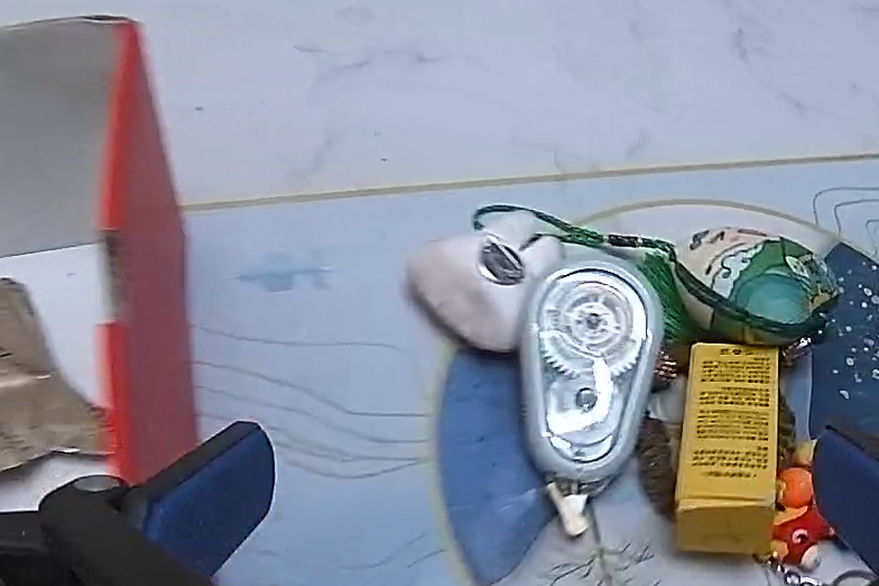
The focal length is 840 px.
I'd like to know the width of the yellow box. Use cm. 3.2
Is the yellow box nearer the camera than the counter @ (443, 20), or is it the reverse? yellow box
